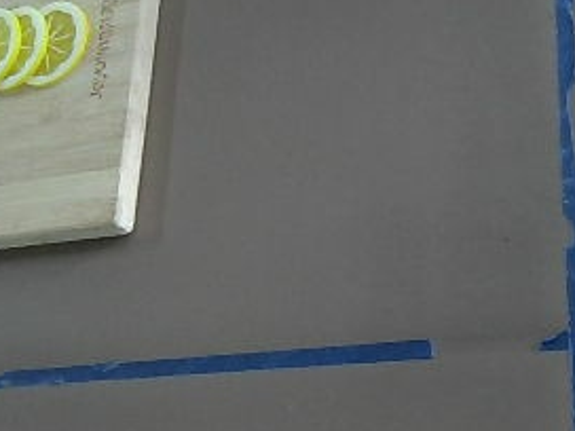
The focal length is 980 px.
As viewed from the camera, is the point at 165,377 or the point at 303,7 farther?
the point at 303,7

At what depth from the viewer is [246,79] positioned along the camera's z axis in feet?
1.923

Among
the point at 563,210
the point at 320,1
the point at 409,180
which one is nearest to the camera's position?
the point at 563,210

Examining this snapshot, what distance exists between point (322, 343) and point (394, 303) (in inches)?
1.70

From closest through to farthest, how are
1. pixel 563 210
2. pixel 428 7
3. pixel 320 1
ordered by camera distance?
pixel 563 210 → pixel 428 7 → pixel 320 1

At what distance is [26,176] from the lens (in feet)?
2.012

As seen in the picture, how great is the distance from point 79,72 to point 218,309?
189 millimetres

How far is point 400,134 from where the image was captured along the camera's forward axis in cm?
52.6

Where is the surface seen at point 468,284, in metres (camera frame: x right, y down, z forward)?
(0.089, 0.034, 0.478)

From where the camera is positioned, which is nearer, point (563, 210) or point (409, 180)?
point (563, 210)

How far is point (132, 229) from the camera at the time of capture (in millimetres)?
583

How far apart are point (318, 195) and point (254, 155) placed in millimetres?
51

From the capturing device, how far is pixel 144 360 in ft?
1.793

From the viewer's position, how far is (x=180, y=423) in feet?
1.712

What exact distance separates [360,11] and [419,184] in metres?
0.119

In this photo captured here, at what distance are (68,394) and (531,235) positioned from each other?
0.902 ft

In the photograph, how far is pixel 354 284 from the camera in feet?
1.662

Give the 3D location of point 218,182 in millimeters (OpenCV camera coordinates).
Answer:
(-39, -19, 567)

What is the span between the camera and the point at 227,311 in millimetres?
534

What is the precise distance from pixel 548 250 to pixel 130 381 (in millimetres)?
240

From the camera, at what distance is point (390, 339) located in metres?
0.486

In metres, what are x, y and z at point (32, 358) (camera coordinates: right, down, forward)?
(-0.149, 0.084, 0.581)

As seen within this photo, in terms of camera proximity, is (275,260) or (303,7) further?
(303,7)
